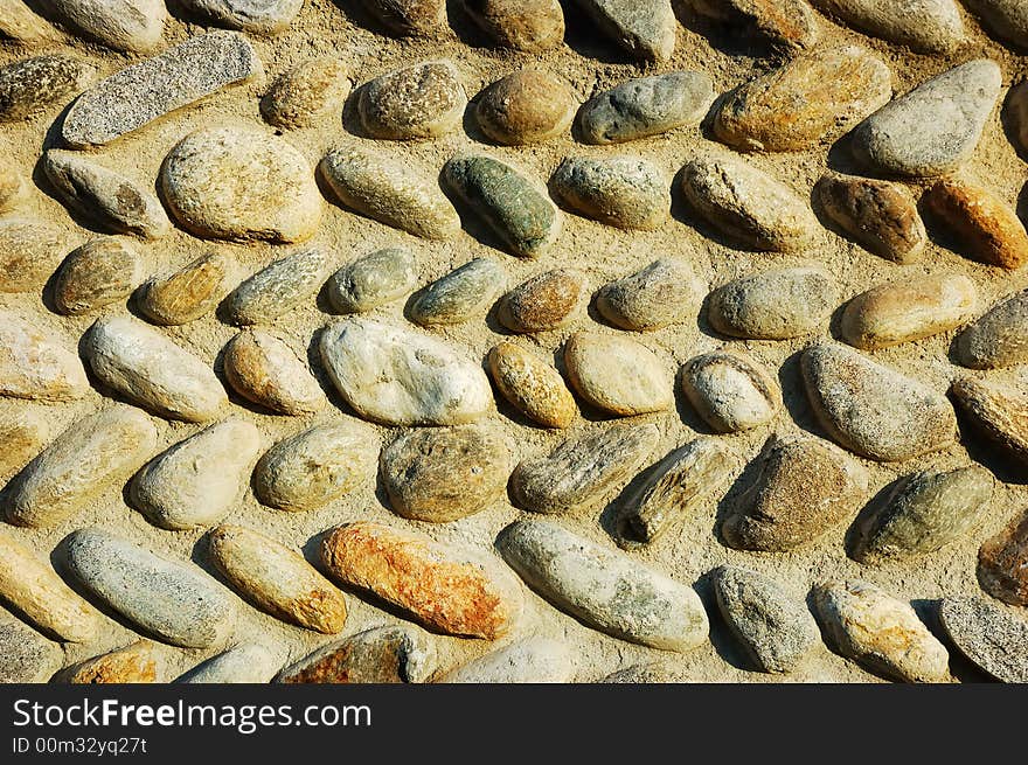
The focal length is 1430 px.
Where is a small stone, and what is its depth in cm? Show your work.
Location: (604, 588)
Edges: (501, 536), (704, 637)
Size in the image = √((704 - 501)² + (637 - 536)²) = 227 px
Actual size ≈ 17.5 cm
Distance from the camera = focal length · actual size / size in the image = 1430 · 17.5 / 227 = 110.2 cm
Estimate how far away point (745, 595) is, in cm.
109.4
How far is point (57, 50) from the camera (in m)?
1.158
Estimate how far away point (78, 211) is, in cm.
115.0
